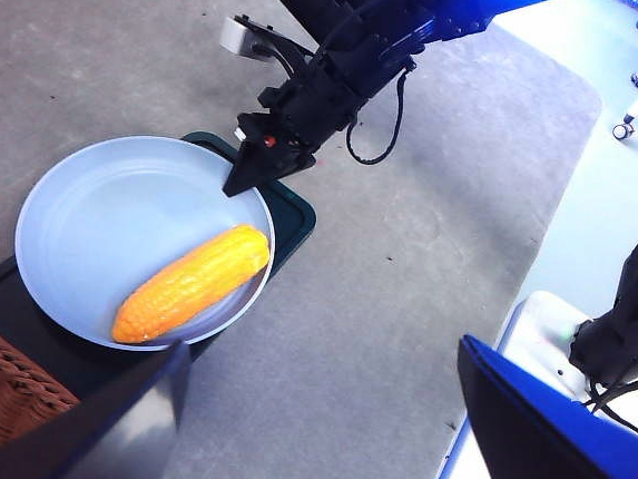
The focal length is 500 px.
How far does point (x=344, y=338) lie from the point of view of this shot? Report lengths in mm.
About 453 millimetres.

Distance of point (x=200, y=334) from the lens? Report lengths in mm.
About 389 millimetres.

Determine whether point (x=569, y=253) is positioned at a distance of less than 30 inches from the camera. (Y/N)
N.

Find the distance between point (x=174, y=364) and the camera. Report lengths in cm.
About 11.3 centimetres.

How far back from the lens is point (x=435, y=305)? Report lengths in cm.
About 49.7 centimetres.

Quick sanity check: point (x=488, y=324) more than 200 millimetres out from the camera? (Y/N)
Y.

